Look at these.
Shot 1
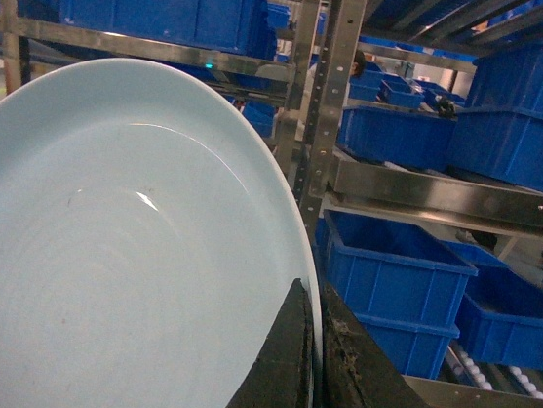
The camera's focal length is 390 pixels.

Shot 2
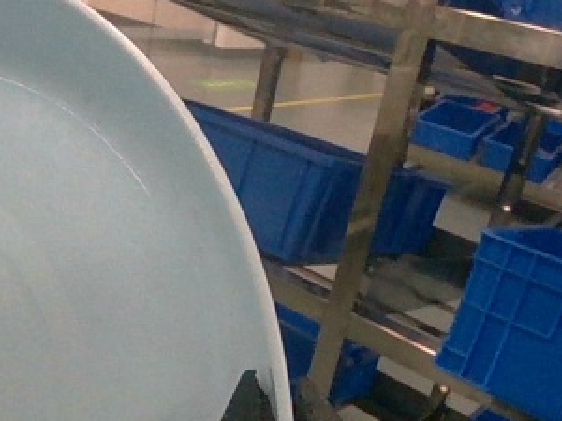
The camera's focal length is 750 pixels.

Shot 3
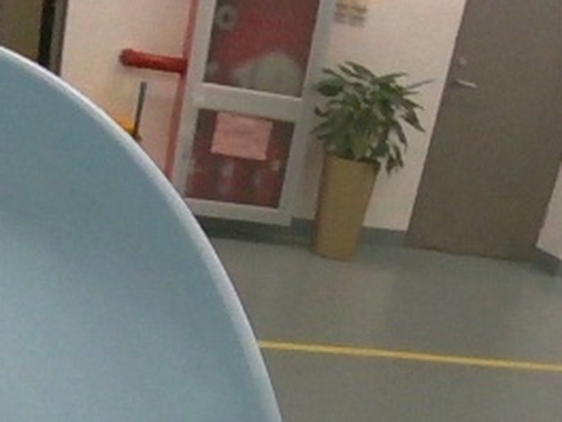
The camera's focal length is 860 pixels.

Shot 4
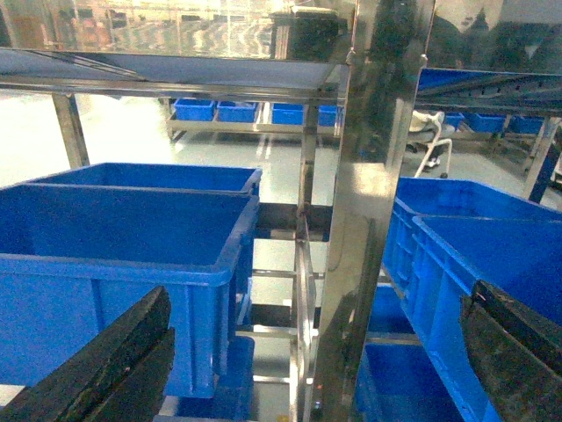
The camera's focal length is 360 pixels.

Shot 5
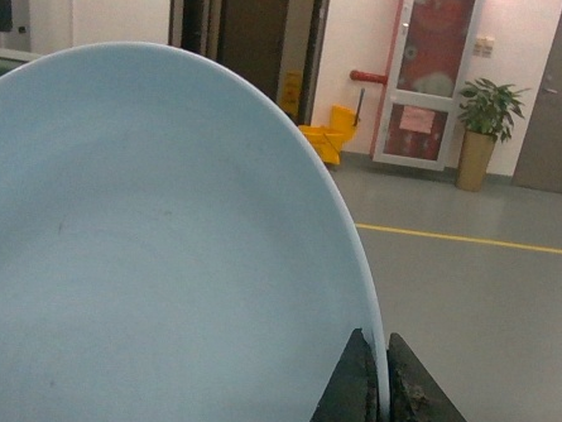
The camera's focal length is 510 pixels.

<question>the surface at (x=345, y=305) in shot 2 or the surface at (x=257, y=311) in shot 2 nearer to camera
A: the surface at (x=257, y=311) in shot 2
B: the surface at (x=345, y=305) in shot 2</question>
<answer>A</answer>
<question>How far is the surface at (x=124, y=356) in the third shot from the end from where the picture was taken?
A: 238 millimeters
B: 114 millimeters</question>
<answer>B</answer>
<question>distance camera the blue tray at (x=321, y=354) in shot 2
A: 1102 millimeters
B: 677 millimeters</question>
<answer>A</answer>
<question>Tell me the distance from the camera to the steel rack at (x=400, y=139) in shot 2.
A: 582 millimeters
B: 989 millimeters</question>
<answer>B</answer>
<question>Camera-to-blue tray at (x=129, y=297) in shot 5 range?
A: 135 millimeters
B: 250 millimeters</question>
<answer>A</answer>
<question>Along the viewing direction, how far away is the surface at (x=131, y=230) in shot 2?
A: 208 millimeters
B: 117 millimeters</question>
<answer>B</answer>
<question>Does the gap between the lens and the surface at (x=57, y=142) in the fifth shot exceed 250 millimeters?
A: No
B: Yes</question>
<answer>A</answer>
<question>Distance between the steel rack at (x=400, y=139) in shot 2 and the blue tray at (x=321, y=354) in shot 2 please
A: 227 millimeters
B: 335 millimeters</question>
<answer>B</answer>
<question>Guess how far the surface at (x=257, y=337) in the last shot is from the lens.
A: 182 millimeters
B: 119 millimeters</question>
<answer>B</answer>
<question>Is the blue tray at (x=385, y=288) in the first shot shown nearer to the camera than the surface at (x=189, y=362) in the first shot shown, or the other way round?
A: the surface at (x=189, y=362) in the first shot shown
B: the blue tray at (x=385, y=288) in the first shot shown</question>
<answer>A</answer>
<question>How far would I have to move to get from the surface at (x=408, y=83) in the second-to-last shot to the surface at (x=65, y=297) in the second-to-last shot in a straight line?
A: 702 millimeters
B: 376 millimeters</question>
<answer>B</answer>
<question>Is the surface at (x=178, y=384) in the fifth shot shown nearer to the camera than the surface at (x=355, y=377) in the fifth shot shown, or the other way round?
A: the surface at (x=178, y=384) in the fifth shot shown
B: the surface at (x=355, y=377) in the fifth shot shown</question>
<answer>B</answer>
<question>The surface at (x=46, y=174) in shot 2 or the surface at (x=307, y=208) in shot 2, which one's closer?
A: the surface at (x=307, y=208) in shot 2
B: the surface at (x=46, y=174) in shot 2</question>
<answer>B</answer>
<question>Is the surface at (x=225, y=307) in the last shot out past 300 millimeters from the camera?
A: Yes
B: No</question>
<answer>B</answer>
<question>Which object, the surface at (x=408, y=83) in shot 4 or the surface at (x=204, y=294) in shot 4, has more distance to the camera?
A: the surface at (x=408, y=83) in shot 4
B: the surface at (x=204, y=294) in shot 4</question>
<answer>B</answer>
